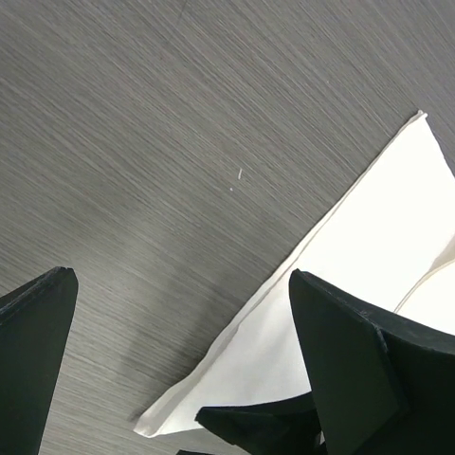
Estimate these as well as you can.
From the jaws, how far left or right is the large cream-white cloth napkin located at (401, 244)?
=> 26.1 centimetres to the right
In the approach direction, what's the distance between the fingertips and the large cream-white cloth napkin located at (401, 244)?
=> Around 18.9 centimetres
